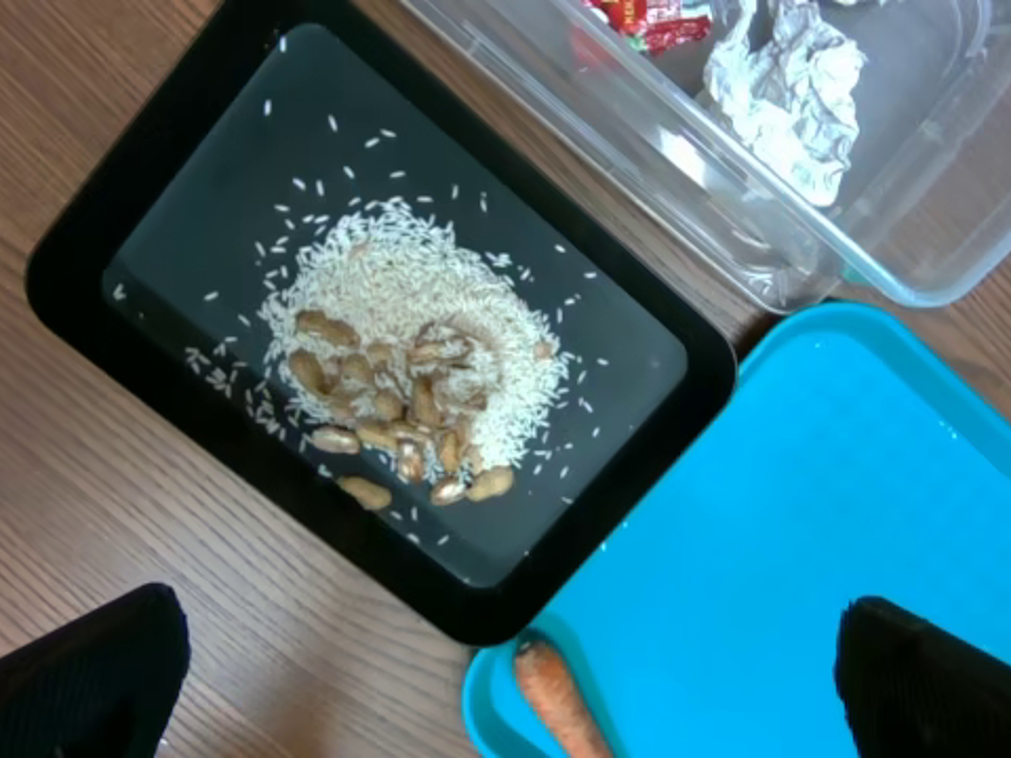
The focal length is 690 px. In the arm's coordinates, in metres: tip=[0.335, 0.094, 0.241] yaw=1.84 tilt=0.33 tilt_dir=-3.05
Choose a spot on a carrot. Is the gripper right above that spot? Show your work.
Carrot: pixel (546, 683)
Where the gripper would land: (481, 388)
Error right in the picture ≈ 0.034 m
Error up in the picture ≈ -0.155 m
Picture right, in the arm's axes = (cos(yaw), sin(yaw)) = (cos(1.84), sin(1.84)) = (-0.266, 0.964)
Picture up, in the arm's axes = (-sin(yaw), cos(yaw)) = (-0.964, -0.266)
Move = error right * picture right + error up * picture up = 0.034 * (-0.266, 0.964) + (-0.155) * (-0.964, -0.266) = (0.140, 0.074) m
Goal = tip + move = (0.335, 0.094) + (0.140, 0.074) = (0.475, 0.168) m
Length of the move = sqrt(0.140^2 + 0.074^2) = 0.158 m
Lined up (within 0.02 m)? 0.158 >= 0.02, so no
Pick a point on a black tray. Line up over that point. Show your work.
Black tray: pixel (167, 217)
Where the gripper would land: (481, 388)
Error right in the picture ≈ -0.148 m
Error up in the picture ≈ 0.078 m
Picture right, in the arm's axes = (cos(yaw), sin(yaw)) = (cos(1.84), sin(1.84)) = (-0.266, 0.964)
Picture up, in the arm's axes = (-sin(yaw), cos(yaw)) = (-0.964, -0.266)
Move = error right * picture right + error up * picture up = -0.148 * (-0.266, 0.964) + 0.078 * (-0.964, -0.266) = (-0.036, -0.163) m
Goal = tip + move = (0.335, 0.094) + (-0.036, -0.163) = (0.299, -0.069) m
Length of the move = sqrt((-0.036)^2 + (-0.163)^2) = 0.167 m
Lined up before moving (within 0.02 m)? 0.167 >= 0.02, so no
